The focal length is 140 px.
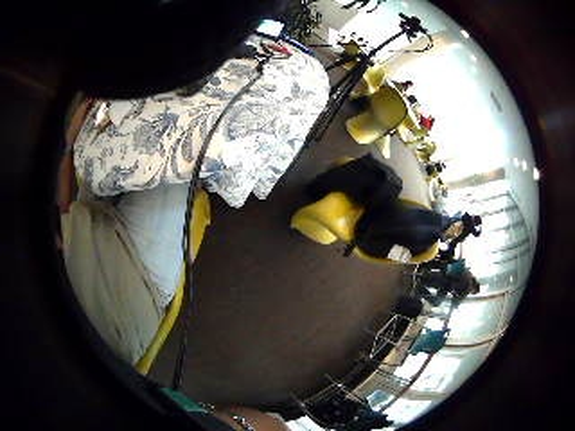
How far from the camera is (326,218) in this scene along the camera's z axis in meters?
0.582

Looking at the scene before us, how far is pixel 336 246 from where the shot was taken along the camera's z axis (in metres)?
1.004

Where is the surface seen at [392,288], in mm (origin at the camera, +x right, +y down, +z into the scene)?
(1226, 984, 1235)

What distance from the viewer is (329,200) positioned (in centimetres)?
59.8

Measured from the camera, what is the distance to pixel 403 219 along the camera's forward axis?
0.450 m

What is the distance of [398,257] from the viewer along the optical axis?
1.493ft

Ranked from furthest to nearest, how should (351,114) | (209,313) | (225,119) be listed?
(351,114) > (209,313) > (225,119)

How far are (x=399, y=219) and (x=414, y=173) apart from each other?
1563mm

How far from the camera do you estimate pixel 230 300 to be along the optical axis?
0.787 m

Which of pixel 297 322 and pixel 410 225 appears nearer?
pixel 410 225

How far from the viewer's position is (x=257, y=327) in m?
0.830

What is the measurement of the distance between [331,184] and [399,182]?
342 millimetres

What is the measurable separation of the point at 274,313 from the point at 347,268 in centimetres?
69.8

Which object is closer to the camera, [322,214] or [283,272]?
[322,214]

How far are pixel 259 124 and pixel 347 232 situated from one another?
54.5cm

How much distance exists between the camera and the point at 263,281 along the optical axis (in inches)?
33.49

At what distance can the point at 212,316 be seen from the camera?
73.9cm

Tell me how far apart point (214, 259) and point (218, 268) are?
0.066m

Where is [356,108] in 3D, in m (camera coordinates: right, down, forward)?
(0.646, -0.989, 1.071)

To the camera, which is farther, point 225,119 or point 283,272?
point 283,272

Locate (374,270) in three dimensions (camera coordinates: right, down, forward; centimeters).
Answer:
(81.6, 61.9, 112.8)

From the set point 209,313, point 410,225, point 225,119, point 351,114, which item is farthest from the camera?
point 351,114

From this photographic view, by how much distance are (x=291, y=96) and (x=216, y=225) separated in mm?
798
